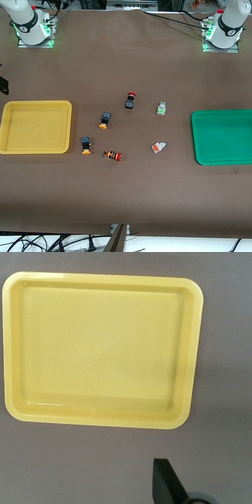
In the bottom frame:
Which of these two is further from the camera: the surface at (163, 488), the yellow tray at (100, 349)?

the yellow tray at (100, 349)

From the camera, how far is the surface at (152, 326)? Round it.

around 0.52 m

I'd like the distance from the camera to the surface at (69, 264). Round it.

around 0.47 m

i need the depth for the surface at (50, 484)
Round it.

around 0.59 m

